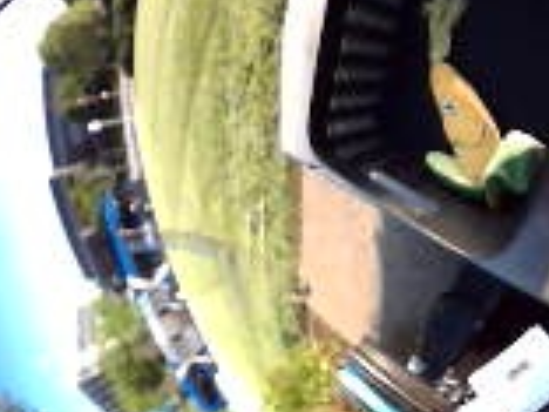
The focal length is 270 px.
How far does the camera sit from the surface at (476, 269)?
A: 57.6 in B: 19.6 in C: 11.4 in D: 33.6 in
B: 19.6 in
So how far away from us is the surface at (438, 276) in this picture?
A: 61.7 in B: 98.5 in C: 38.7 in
C: 38.7 in
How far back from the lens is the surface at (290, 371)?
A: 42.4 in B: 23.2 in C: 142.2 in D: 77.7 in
D: 77.7 in
